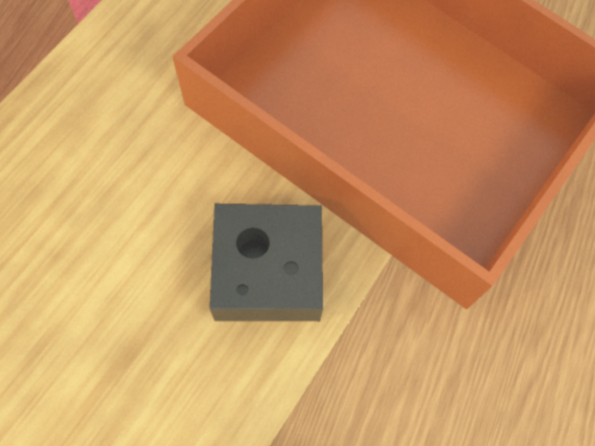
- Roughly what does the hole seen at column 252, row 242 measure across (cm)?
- 2 cm
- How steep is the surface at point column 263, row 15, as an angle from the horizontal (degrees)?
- 90 deg
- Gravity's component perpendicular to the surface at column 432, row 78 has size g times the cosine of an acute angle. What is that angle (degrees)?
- 0 deg
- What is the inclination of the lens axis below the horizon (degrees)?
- 67 deg
